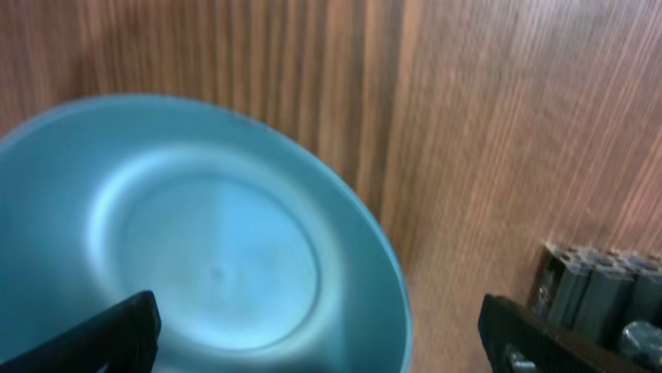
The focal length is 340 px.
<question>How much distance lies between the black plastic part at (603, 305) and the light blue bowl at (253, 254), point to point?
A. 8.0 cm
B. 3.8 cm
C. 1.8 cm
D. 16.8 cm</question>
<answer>D</answer>
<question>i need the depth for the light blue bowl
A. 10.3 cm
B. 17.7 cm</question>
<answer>B</answer>
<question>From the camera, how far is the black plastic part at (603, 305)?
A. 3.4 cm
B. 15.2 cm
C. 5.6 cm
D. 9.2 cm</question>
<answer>B</answer>
